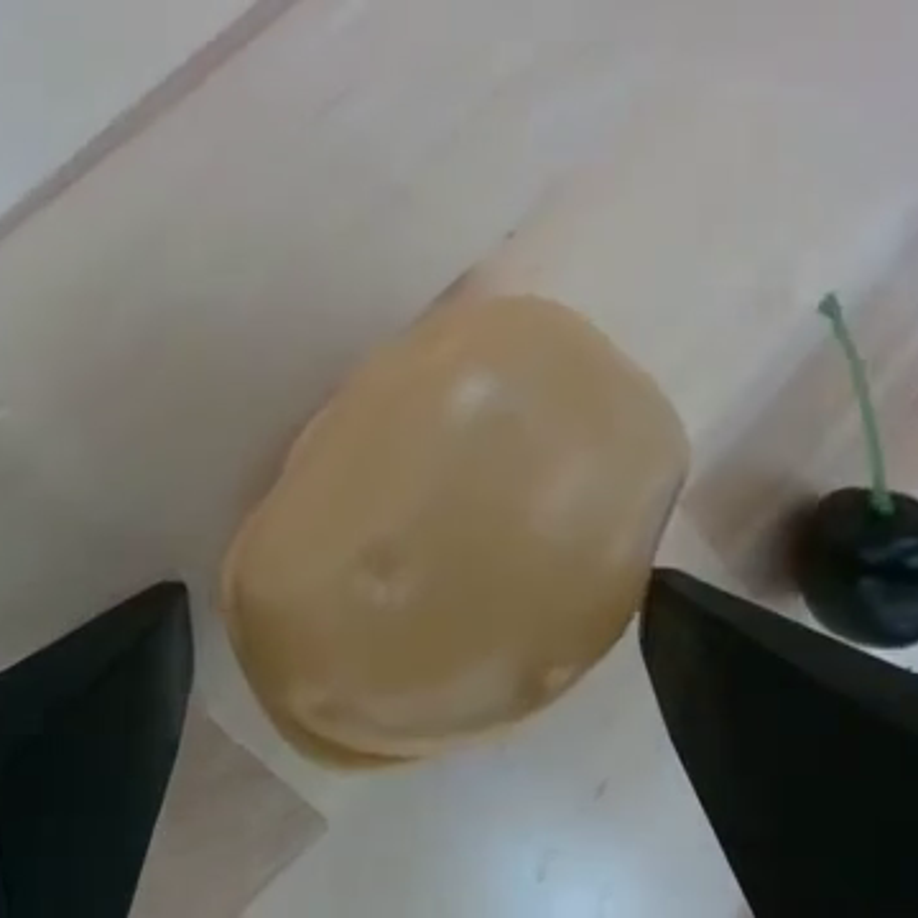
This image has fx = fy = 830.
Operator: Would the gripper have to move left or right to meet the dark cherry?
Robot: Right
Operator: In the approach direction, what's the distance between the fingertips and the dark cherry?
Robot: 1.7 cm
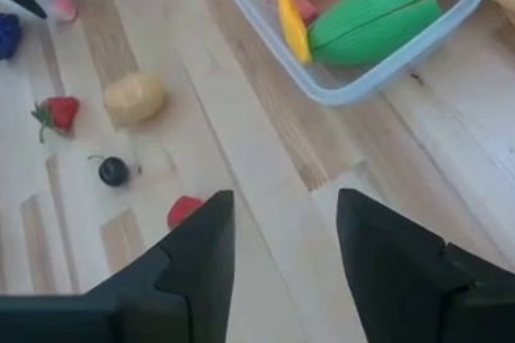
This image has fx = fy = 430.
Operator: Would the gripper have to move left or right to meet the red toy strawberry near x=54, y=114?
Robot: Left
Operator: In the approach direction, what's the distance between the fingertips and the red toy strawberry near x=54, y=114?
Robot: 29.2 cm
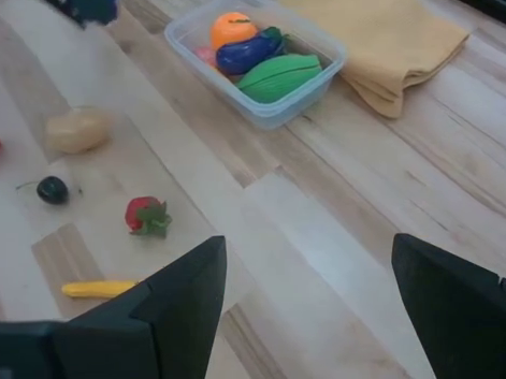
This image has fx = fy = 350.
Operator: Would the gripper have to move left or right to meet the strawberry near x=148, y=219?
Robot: Left
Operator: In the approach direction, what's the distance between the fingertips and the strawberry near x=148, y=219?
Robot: 16.3 cm
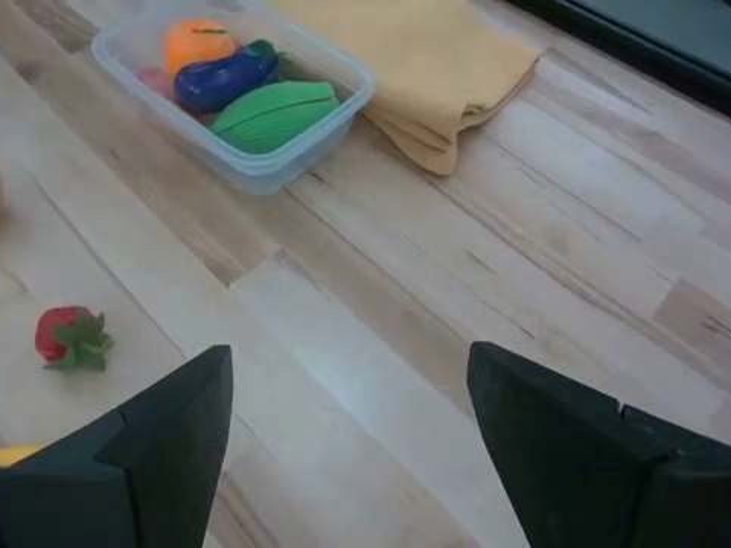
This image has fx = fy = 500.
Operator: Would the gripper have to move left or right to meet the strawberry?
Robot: Left
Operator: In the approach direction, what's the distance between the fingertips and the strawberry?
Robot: 12.6 cm
